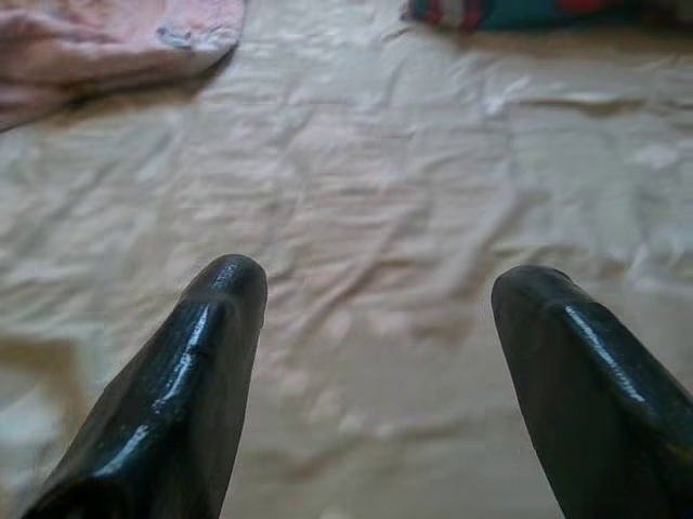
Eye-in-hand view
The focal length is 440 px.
1. Report the depth value at pixel (413, 27).
about 816 millimetres
2. Figure out whether pixel (132, 42) or pixel (309, 375) is nearer the camera.
pixel (309, 375)
3. How much greater is the camera distance to pixel (220, 35) than to pixel (86, 56)?
about 172 millimetres
4. Is pixel (267, 25) less than 600 millimetres from the camera? Answer yes or no.
no
5. Taking depth into account, what's the distance between pixel (267, 25) and pixel (220, 35)?
about 122 millimetres
